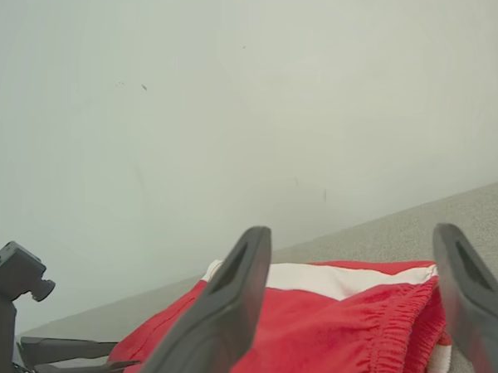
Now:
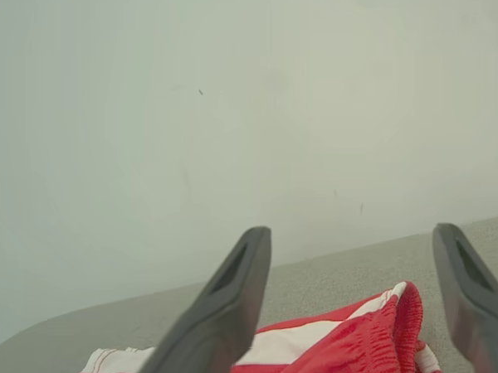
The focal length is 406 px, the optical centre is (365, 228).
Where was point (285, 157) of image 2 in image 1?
[239, 147]
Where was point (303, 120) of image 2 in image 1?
[253, 108]
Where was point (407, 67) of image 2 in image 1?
[356, 46]
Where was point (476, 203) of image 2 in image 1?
[437, 181]
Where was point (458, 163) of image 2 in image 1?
[416, 142]
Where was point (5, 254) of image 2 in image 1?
out of view
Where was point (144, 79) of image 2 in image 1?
[79, 75]
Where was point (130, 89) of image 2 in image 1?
[66, 87]
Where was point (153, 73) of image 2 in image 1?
[88, 68]
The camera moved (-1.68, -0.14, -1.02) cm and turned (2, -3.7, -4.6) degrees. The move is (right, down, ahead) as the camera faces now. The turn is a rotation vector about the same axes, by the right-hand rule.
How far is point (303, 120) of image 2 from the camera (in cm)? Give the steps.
Same point in image 1: (253, 108)
Lens distortion: small
Without the rotation = (253, 108) rotated by (-2, 3.7, 4.6) degrees = (291, 118)
Disparity in x = 291 - 303 = -12 px
Pixels from centre = 291 - 365 = -74 px
Depth = (focal length * move right - pixels from centre * move ahead) / disparity = (406 * (-1.68) - (-74) * (-1.02)) / (-12) = (-682.08 - 75.48) / (-12) = -757.56 / (-12) = 63.1 cm
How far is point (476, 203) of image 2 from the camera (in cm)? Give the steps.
Same point in image 1: (437, 181)
Lens distortion: small
Without the rotation = (437, 181) rotated by (-2, 3.7, 4.6) degrees = (467, 202)
Disparity in x = 467 - 476 = -9 px, too small to triangulate
Depth ~ 63.3 cm
